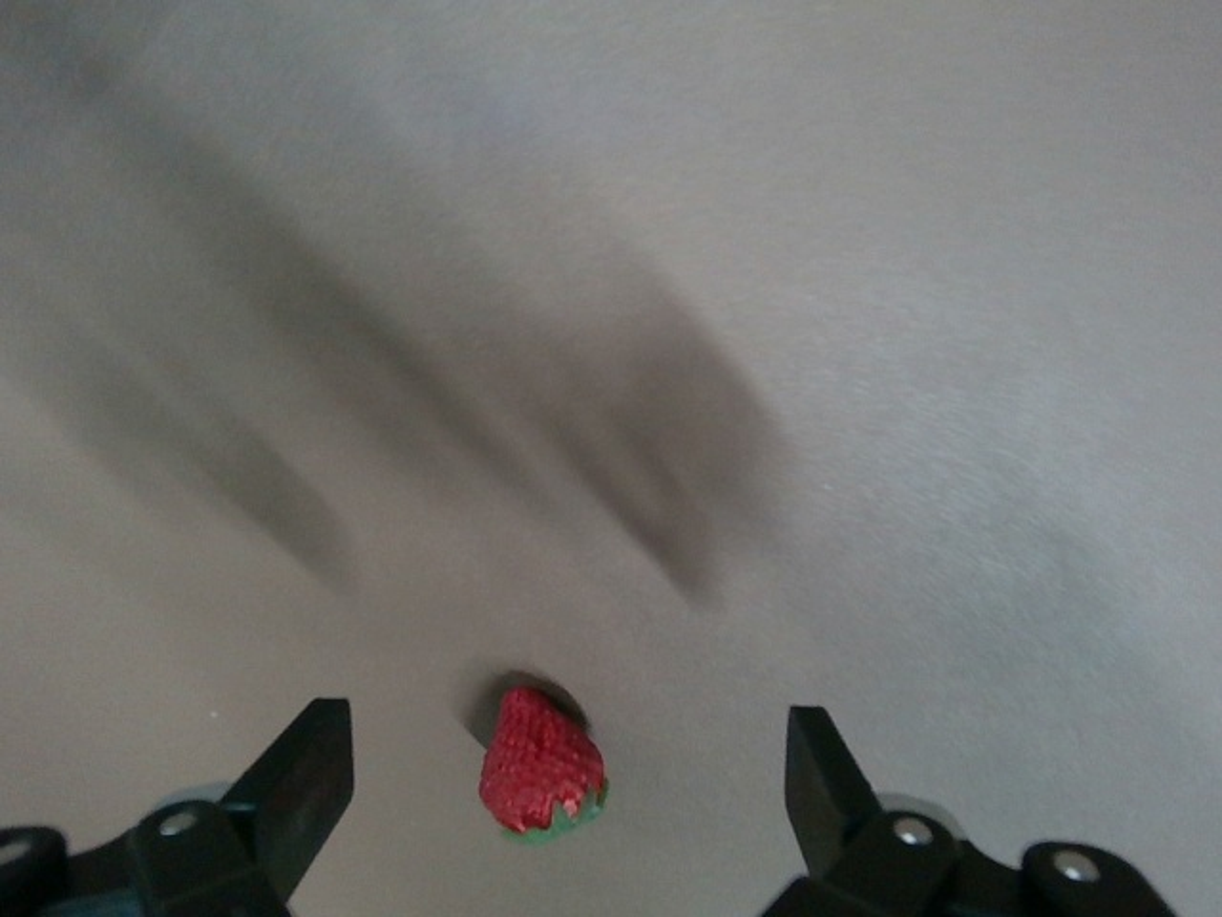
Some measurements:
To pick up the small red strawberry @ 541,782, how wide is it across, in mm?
Probably around 33 mm.

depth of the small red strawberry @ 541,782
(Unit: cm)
It's roughly 18.7 cm from the lens.

